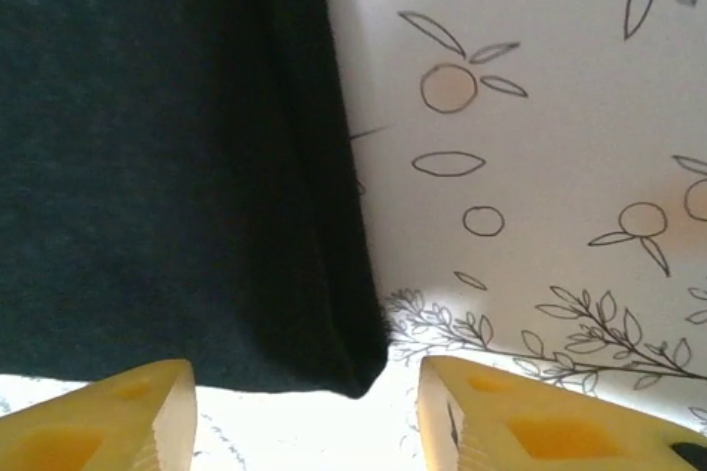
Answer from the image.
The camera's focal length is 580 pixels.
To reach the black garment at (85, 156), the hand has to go left.
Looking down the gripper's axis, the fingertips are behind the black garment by 3.4 cm.
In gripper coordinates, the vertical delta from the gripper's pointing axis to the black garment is 2.5 cm up.
